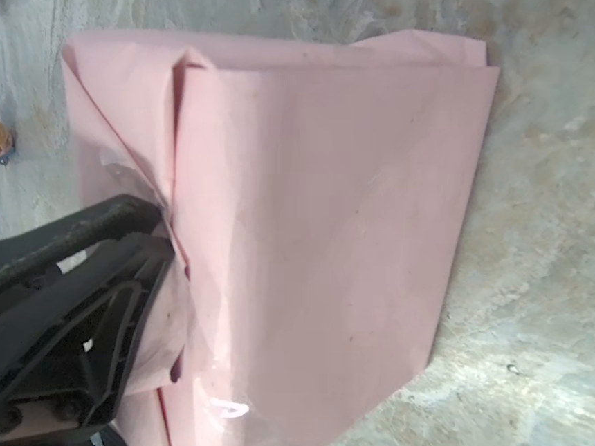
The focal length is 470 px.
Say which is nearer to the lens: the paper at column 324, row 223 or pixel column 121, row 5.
The closer one is the paper at column 324, row 223.
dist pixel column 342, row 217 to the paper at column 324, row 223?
Estimated: 0.8 centimeters.
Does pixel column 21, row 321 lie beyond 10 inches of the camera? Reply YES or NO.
NO.
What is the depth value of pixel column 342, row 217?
Estimated at 13.9 centimeters.
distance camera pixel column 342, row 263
It's about 14.6 centimeters away.
